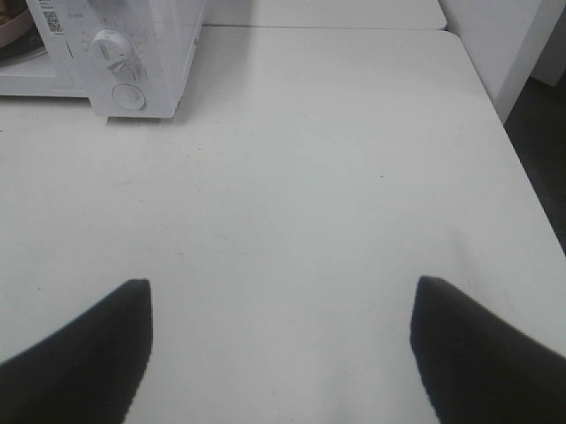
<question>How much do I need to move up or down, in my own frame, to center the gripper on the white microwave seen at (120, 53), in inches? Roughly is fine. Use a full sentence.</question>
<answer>For the arm to point straight at the white microwave, its up/down shift in the gripper's own frame is 2 inches up.</answer>
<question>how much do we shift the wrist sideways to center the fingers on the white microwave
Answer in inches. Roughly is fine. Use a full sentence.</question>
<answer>The horizontal offset in the image from the tool tip to the white microwave is 6 inches to the left.</answer>
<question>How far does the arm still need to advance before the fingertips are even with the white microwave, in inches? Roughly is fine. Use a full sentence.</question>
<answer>The forward distance from the fingertips along the gripper's pointing direction to the white microwave is 14 inches.</answer>
